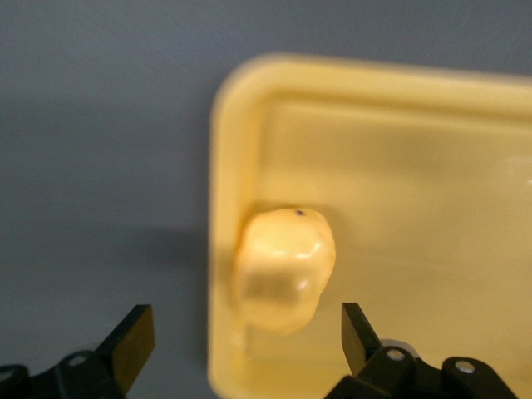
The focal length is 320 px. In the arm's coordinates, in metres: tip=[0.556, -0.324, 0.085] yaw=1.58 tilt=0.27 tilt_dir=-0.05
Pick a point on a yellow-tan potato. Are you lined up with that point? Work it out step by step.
Yellow-tan potato: pixel (286, 268)
Spot straight below the gripper: (252, 284)
Offset right in the picture: about 0.020 m
Offset up in the picture: about 0.011 m
Picture right, in the arm's axes = (cos(yaw), sin(yaw)) = (cos(1.58), sin(1.58)) = (-0.009, 1.000)
Picture up, in the arm's axes = (-sin(yaw), cos(yaw)) = (-1.000, -0.009)
Move = offset right * picture right + offset up * picture up = 0.020 * (-0.009, 1.000) + 0.011 * (-1.000, -0.009) = (-0.011, 0.020) m
New position = tip + move = (0.556, -0.324) + (-0.011, 0.020) = (0.545, -0.304) m
Length of the move = sqrt((-0.011)^2 + 0.020^2) = 0.023 m
Lined up (within 0.02 m)? 0.023 >= 0.02, so no
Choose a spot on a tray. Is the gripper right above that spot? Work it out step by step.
Tray: pixel (416, 167)
Spot straight below the gripper: (252, 284)
Offset right in the picture: about 0.109 m
Offset up in the picture: about 0.061 m
Picture right, in the arm's axes = (cos(yaw), sin(yaw)) = (cos(1.58), sin(1.58)) = (-0.009, 1.000)
Picture up, in the arm's axes = (-sin(yaw), cos(yaw)) = (-1.000, -0.009)
Move = offset right * picture right + offset up * picture up = 0.109 * (-0.009, 1.000) + 0.061 * (-1.000, -0.009) = (-0.062, 0.108) m
New position = tip + move = (0.556, -0.324) + (-0.062, 0.108) = (0.494, -0.216) m
Length of the move = sqrt((-0.062)^2 + 0.108^2) = 0.125 m
Lined up (within 0.02 m)? 0.125 >= 0.02, so no
